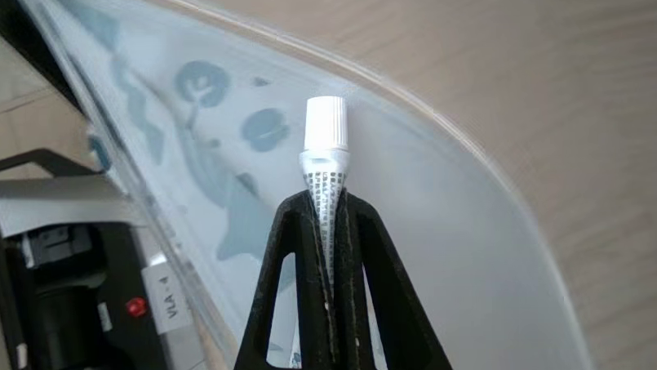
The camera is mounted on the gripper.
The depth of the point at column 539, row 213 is 11.8 inches.
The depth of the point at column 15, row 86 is 47.3 inches.
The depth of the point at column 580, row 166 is 12.2 inches.
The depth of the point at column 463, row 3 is 13.4 inches.
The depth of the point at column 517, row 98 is 12.7 inches.
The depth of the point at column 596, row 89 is 12.9 inches.
